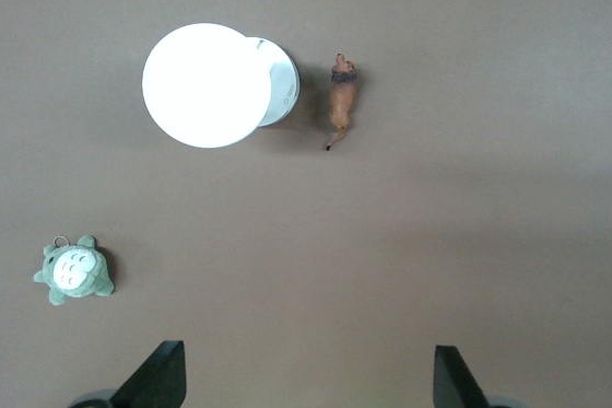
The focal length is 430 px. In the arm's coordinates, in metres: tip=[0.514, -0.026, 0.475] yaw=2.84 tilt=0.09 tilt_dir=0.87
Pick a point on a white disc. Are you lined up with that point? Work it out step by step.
White disc: at (206, 83)
Where the gripper would land: (341, 195)
Gap right in the image ≈ -0.116 m
Gap up in the image ≈ 0.140 m
Image right, in the arm's axes = (cos(yaw), sin(yaw)) = (cos(2.84), sin(2.84)) = (-0.955, 0.297)
Image up, in the arm's axes = (-sin(yaw), cos(yaw)) = (-0.297, -0.955)
Move = gap right × image right + gap up × image up = -0.116 × (-0.955, 0.297) + 0.140 × (-0.297, -0.955) = (0.069, -0.168) m
New position = tip + move = (0.514, -0.026) + (0.069, -0.168) = (0.583, -0.194) m
Distance to move = √(0.069² + (-0.168)²) = 0.182 m
Lined up (within 0.02 m)? 0.182 ≥ 0.02, so no
